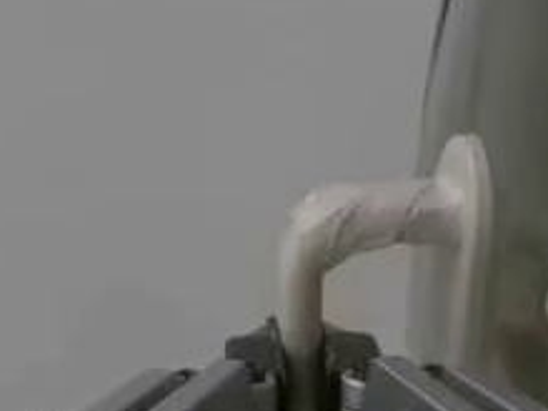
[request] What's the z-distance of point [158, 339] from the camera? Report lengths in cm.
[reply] 49.6
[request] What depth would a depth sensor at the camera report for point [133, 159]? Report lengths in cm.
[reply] 48.8
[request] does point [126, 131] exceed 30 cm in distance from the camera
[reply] Yes.
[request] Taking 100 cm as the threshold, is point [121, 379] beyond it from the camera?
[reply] No.
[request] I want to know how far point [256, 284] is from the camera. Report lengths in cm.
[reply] 49.9
